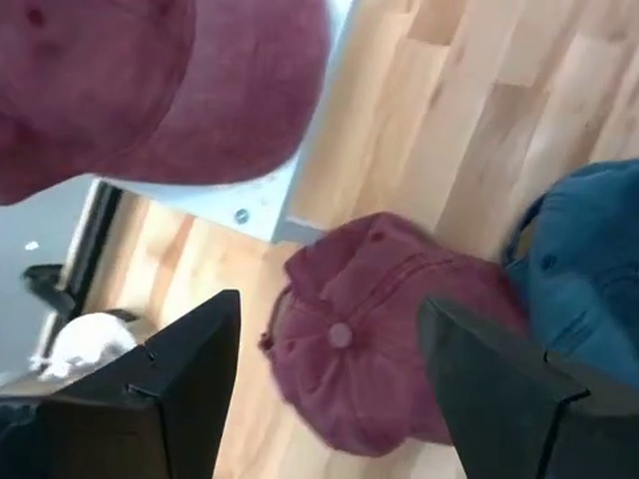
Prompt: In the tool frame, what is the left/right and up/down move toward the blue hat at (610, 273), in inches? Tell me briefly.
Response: Move 7.9 inches to the right and 2.3 inches down.

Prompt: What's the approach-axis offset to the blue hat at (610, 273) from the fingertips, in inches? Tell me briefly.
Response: Still 6.4 inches.

